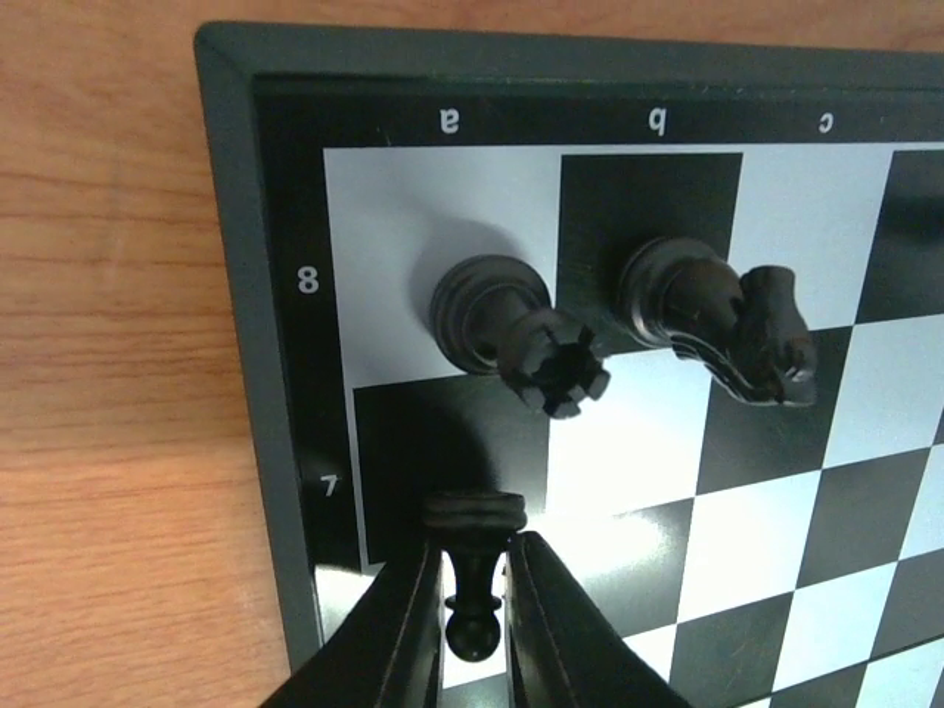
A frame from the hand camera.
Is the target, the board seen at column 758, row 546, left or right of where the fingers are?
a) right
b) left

a)

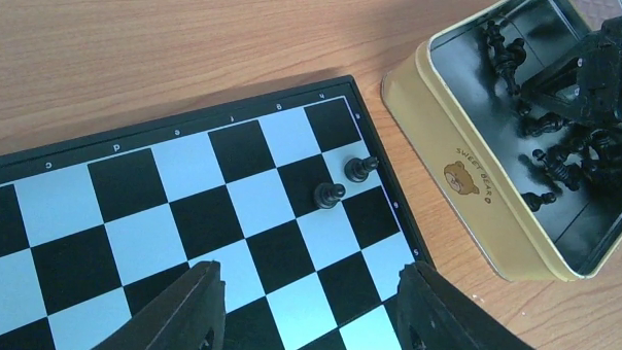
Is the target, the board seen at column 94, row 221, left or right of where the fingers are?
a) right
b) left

b)

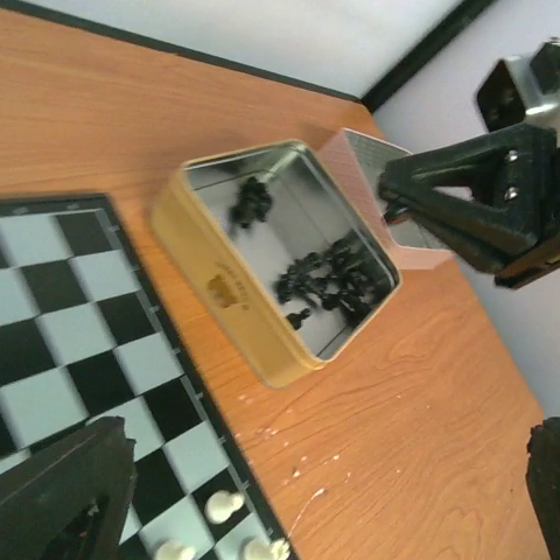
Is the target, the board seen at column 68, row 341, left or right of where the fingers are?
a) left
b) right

a)

